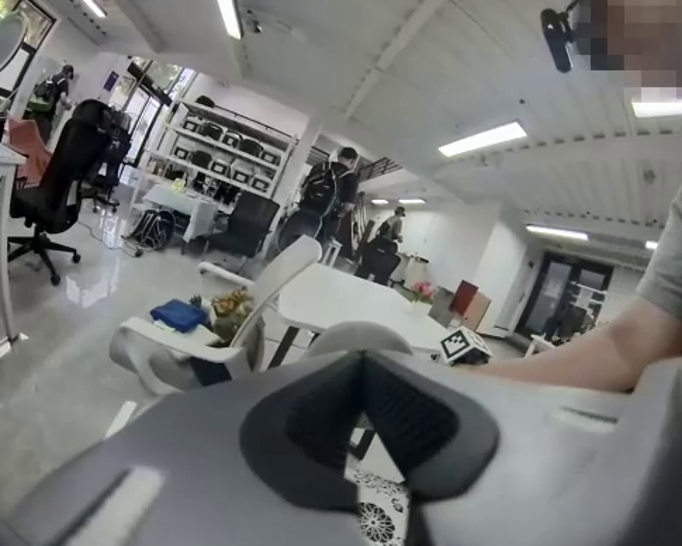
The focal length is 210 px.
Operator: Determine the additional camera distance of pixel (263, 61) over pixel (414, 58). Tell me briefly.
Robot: Estimated 0.78 metres.
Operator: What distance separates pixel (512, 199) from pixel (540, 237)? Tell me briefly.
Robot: About 1.80 metres apart.
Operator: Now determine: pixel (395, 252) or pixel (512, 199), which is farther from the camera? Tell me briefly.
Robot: It would be pixel (512, 199).
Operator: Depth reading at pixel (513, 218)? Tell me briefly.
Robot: 3.51 metres from the camera.
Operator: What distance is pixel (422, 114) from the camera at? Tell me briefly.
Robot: Roughly 2.26 metres from the viewpoint.
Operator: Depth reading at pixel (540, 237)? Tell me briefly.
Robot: 3.84 metres from the camera.
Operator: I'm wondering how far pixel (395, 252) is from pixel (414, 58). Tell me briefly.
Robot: Just about 2.22 metres.
